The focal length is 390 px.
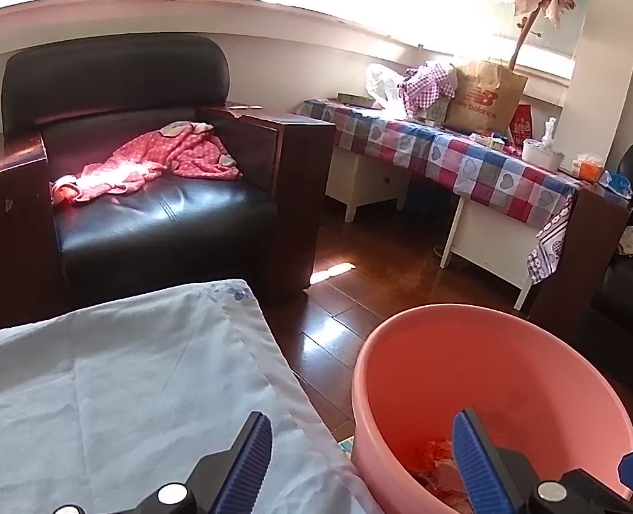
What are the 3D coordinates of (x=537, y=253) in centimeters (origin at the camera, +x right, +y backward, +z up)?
(73.0, -114.7, 3.5)

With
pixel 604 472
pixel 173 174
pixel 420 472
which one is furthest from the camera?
pixel 173 174

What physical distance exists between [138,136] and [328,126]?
59.5 cm

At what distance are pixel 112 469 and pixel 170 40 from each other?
4.475 feet

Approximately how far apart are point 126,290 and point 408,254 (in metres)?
1.164

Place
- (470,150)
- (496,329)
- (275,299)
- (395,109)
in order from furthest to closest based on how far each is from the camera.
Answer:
(395,109) > (470,150) > (275,299) > (496,329)

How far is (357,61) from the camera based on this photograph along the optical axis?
1892 millimetres

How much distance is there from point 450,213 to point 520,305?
2.783 ft

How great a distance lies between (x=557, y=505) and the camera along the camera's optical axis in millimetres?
56

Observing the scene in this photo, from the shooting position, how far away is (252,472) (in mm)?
91

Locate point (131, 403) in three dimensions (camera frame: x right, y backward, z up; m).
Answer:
(-0.134, -0.237, -0.096)

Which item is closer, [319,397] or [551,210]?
[319,397]

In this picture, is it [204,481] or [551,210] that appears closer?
[204,481]

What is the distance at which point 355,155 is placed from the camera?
1.718 meters

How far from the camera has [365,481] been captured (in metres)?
0.211

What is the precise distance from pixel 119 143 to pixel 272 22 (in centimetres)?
83.9

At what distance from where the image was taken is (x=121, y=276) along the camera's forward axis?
75.5 centimetres

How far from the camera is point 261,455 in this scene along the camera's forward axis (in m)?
0.101

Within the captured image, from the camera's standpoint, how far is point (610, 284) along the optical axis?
3.129ft

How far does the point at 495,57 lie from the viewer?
172.2 centimetres

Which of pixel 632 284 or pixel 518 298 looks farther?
pixel 518 298

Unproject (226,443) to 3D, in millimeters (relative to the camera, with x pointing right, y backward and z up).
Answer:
(-60, -220, -115)

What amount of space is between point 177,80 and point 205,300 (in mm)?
1134
